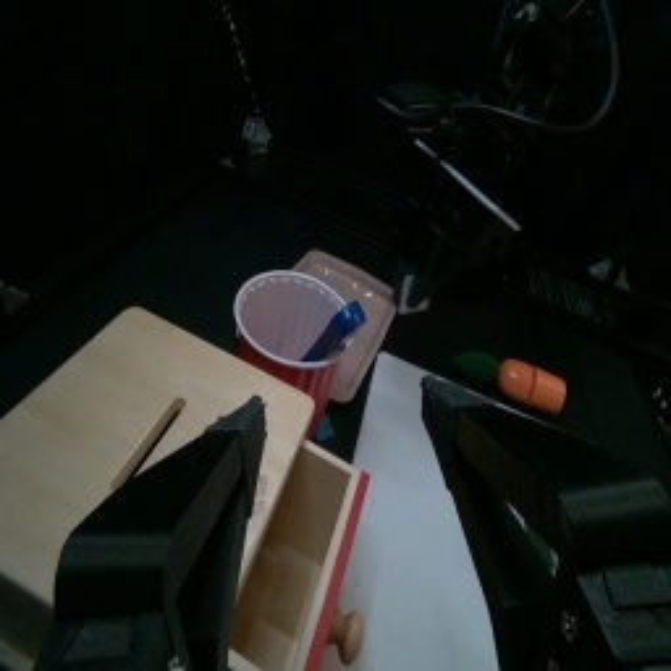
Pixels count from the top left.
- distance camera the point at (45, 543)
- 17.7 cm
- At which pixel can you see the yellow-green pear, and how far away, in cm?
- no yellow-green pear in this image
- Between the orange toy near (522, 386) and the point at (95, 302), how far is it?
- 49.7 cm
